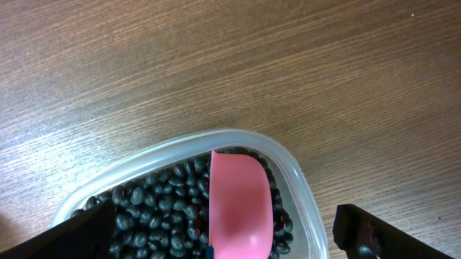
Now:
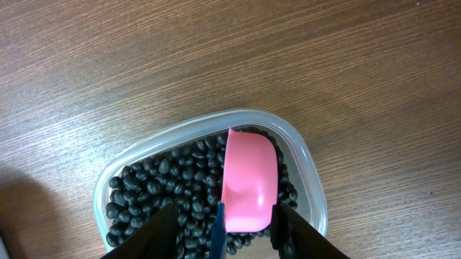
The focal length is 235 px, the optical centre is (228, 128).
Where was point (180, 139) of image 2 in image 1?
[157, 164]
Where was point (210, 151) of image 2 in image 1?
[190, 177]
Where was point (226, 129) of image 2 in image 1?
[209, 152]
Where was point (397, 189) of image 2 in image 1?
[401, 214]
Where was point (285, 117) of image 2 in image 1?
[277, 136]
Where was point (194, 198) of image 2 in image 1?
[173, 231]
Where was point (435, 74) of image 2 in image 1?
[435, 88]
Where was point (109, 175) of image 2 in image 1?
[70, 209]
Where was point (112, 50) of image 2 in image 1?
[86, 63]
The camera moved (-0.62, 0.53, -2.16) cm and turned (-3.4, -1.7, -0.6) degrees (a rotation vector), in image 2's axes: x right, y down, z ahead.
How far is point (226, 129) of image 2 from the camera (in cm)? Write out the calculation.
In image 1: (209, 152)
Lens distortion: small
Without the rotation = (209, 152) rotated by (3.4, 1.7, 0.6) degrees = (216, 138)
Shift in x = 216 - 226 = -10 px
Pixels from centre = 216 - 228 = -12 px
Depth = (focal length × move right - pixels from centre × move ahead) / shift = (235 × (-0.62) - (-12) × (-2.16)) / (-10) = (-145.7 - 25.92) / (-10) = -171.62 / (-10) = 17.2 cm
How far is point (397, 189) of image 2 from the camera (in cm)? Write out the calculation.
In image 1: (401, 214)
Lens distortion: small
Without the rotation = (401, 214) rotated by (3.4, 1.7, 0.6) degrees = (407, 202)
Shift in y = 202 - 189 = 13 px
Pixels from centre = 202 - 128 = 74 px
Depth = (focal length × move down - pixels from centre × move ahead) / shift = (235 × 0.53 - 74 × (-2.16)) / 13 = (124.55 - (-159.84)) / 13 = 284.39 / 13 = 21.9 cm
